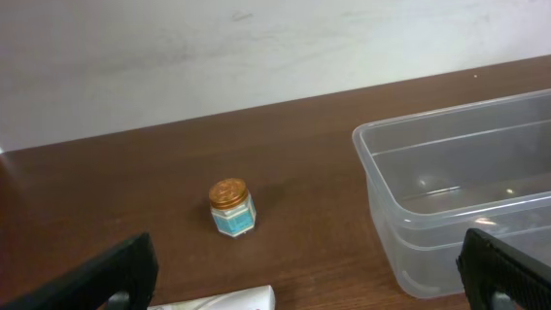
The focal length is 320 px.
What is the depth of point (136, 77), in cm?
56.6
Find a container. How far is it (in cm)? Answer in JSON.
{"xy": [464, 162], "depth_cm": 33.3}
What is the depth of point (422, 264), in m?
0.223
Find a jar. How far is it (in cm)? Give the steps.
Position in the image: (233, 211)
Opposite edges: (223, 181), (240, 233)
Size in pixels = sqrt((240 - 223)^2 + (233 - 181)^2) = 55 px
Actual size ≈ 5.8 cm
Distance = focal length * actual size / size in pixels = 320 * 5.8 / 55 = 33.7 cm
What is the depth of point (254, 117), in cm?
58.0
